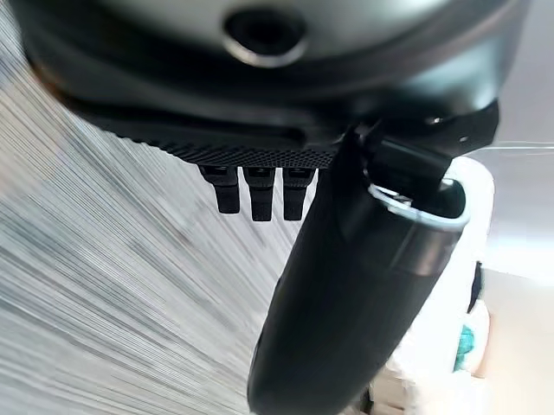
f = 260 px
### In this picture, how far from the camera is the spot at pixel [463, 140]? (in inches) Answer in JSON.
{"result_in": 2.5}

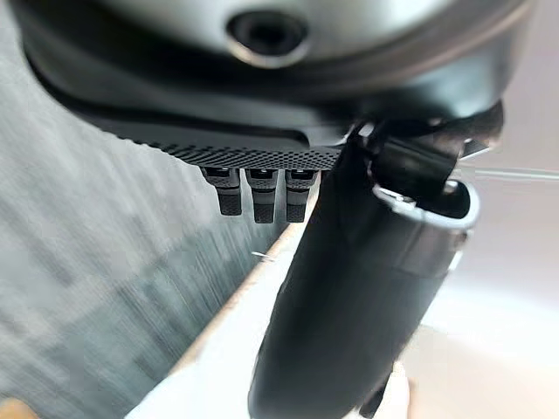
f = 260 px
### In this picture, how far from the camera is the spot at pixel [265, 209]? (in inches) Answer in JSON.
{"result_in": 7.6}

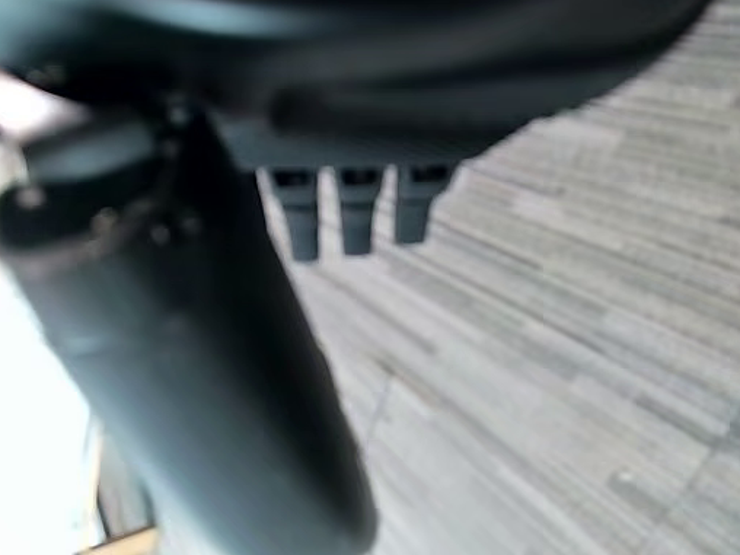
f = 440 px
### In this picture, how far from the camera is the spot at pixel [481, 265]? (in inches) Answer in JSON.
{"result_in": 27.2}

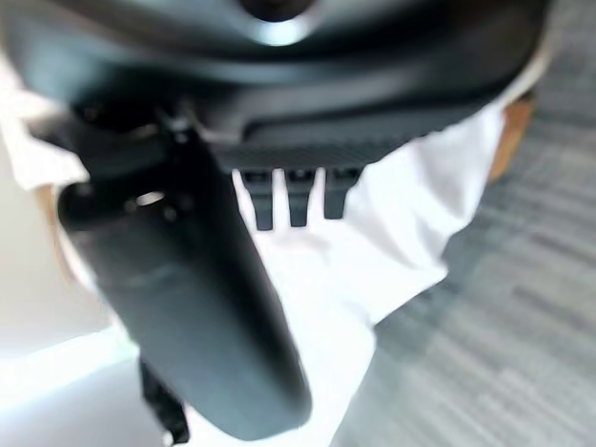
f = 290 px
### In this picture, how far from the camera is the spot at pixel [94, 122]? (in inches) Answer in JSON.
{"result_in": 2.3}

